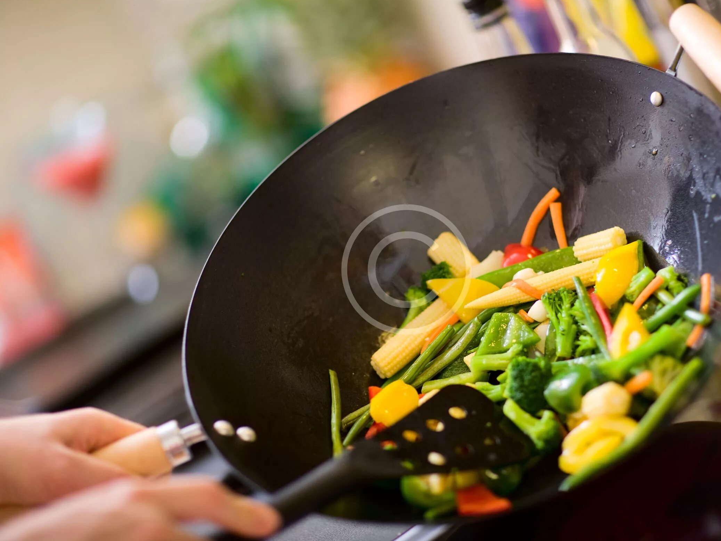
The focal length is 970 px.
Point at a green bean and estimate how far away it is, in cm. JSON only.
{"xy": [642, 424], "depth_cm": 40.8}
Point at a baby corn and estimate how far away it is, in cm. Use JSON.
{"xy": [540, 285], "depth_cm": 52.6}
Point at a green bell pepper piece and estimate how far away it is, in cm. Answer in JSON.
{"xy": [534, 264], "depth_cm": 55.0}
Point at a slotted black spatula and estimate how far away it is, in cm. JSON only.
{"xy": [414, 451], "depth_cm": 42.6}
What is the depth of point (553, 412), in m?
0.46
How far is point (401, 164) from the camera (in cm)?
58.9
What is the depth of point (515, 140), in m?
0.57
